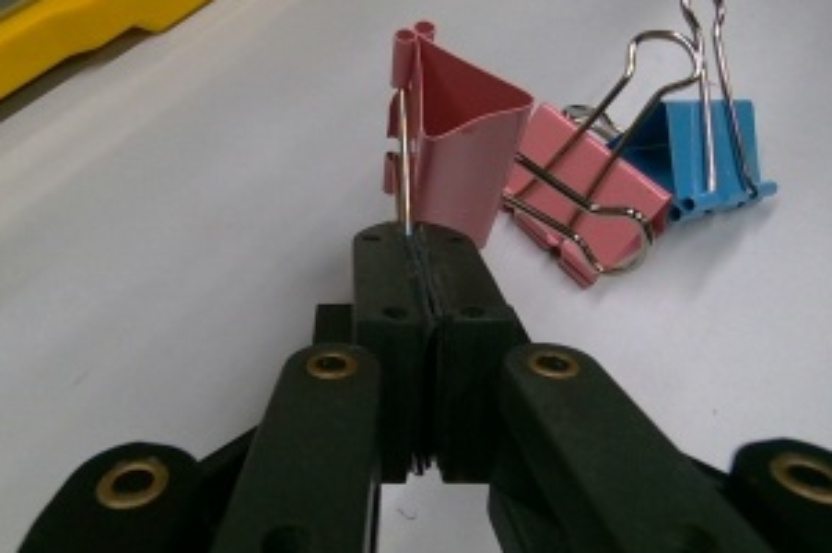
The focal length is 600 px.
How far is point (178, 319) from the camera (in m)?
0.150
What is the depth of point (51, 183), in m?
0.177
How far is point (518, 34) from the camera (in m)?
0.209
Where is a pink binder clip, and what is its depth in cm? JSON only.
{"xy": [460, 136], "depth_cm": 9.0}
